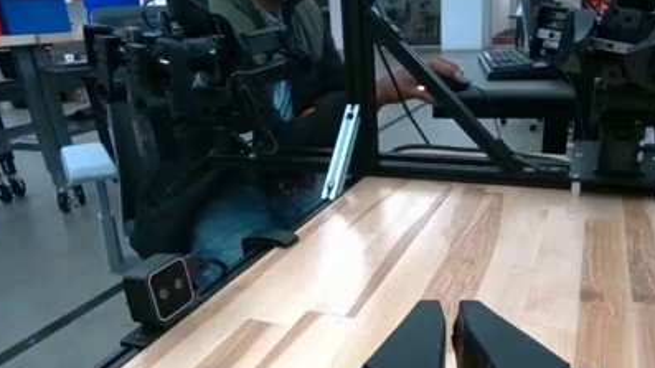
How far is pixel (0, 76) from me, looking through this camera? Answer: I'd estimate 322.5 cm.
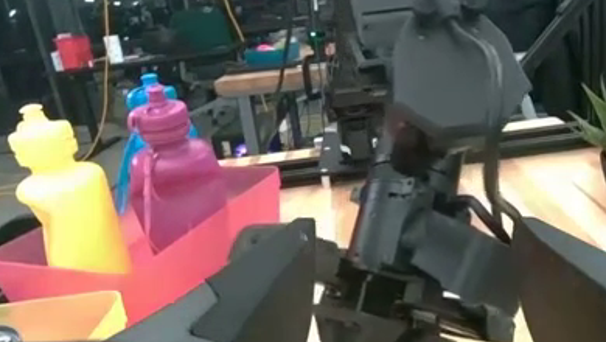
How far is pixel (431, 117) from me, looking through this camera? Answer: I'd estimate 23.0 cm.
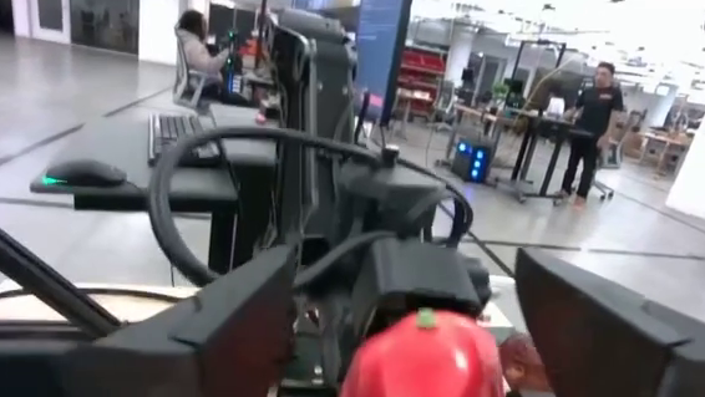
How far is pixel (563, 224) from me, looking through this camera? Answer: I'd estimate 387.0 cm.
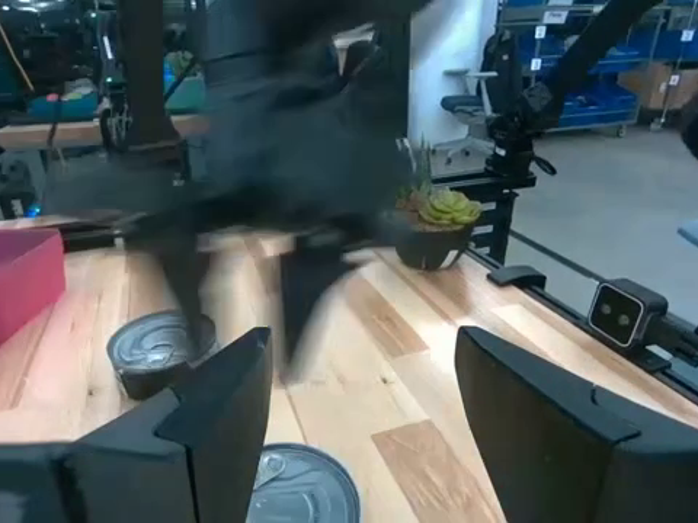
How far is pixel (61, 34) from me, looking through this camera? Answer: I'd estimate 308.0 cm.
